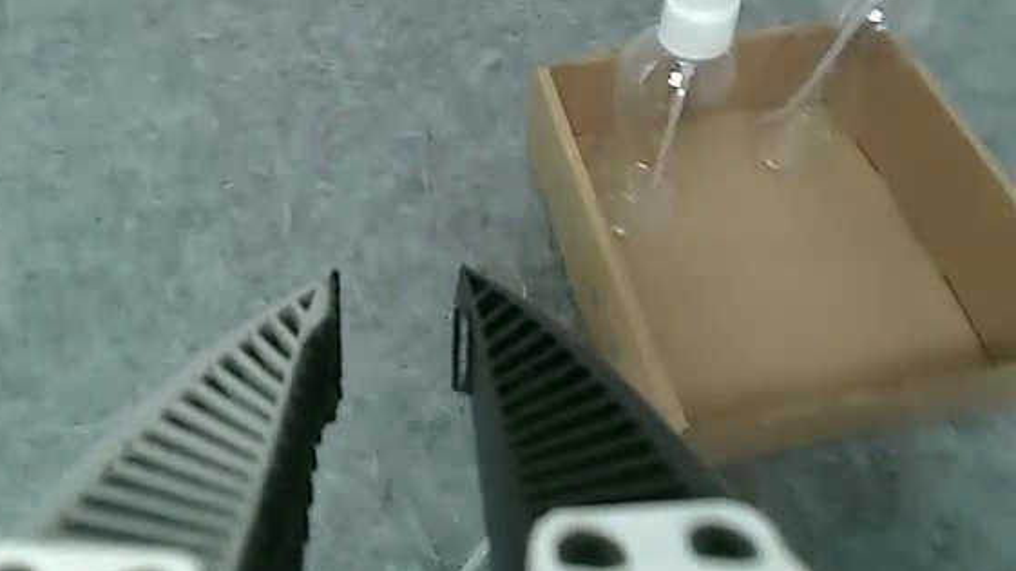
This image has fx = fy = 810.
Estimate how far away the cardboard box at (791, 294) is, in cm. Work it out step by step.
True span ~ 15.4 cm
Endpoints: (750, 37), (815, 440)
Span in the image = sqrt((815 - 750)**2 + (440 - 37)**2) = 408 px
Depth = focal length * true span / span in the image = 810 * 15.4 / 408 = 30.6 cm
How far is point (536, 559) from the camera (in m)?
0.071
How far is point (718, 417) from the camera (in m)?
0.291
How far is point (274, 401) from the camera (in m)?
0.097
